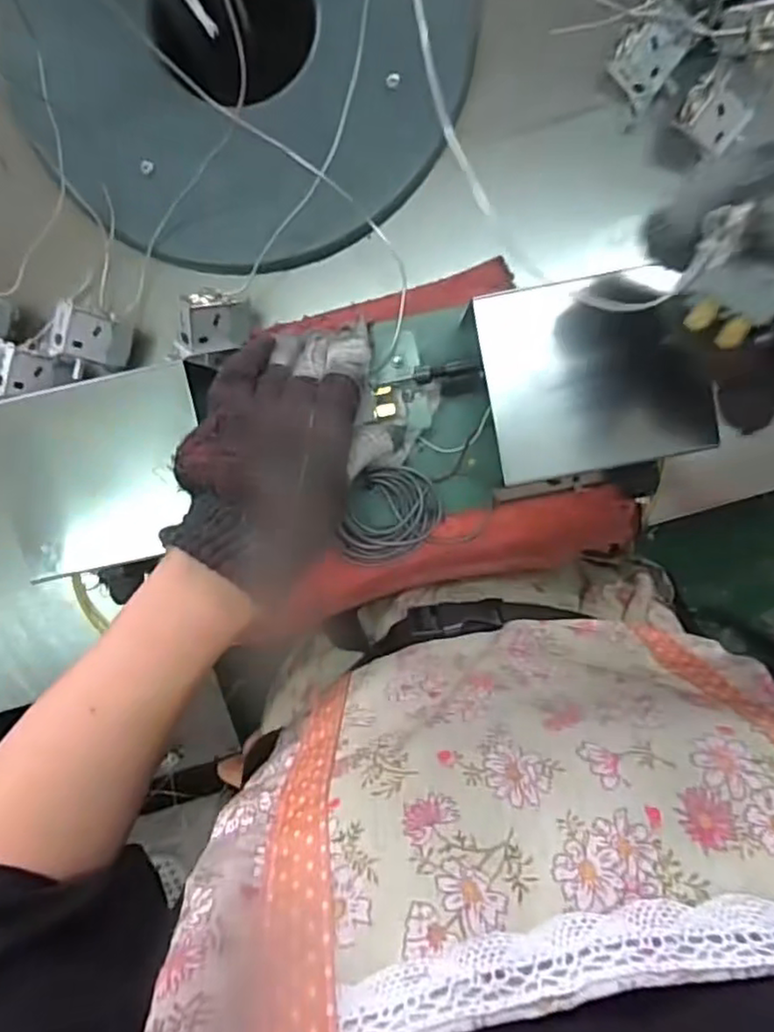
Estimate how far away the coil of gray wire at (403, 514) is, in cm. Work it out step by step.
Endpoints: (344, 516), (442, 516)
Actual size ≈ 6.9 cm
Size in pixels = 442 - 344 = 98 px
Focal length ≈ 650 px
Distance from the camera = focal length * actual size / size in pixels = 650 * 6.9 / 98 = 45.8 cm
